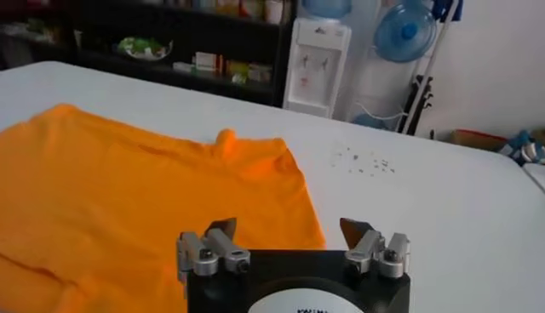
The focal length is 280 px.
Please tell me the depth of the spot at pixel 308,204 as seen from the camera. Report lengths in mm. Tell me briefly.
In camera coordinates, the spot at pixel 308,204 has a depth of 399 millimetres.
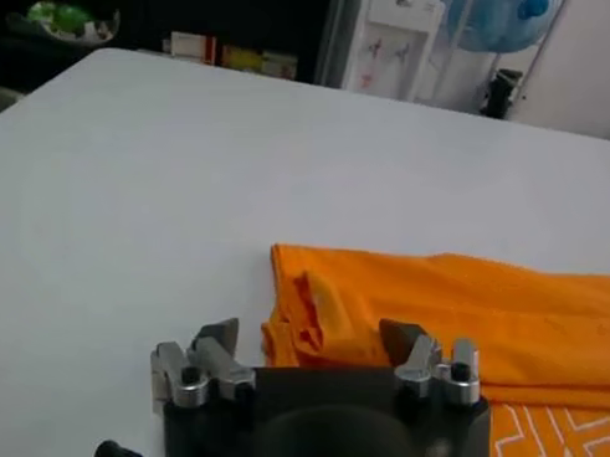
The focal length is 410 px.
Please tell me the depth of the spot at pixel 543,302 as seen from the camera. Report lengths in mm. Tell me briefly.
In camera coordinates, the spot at pixel 543,302 has a depth of 287 millimetres.
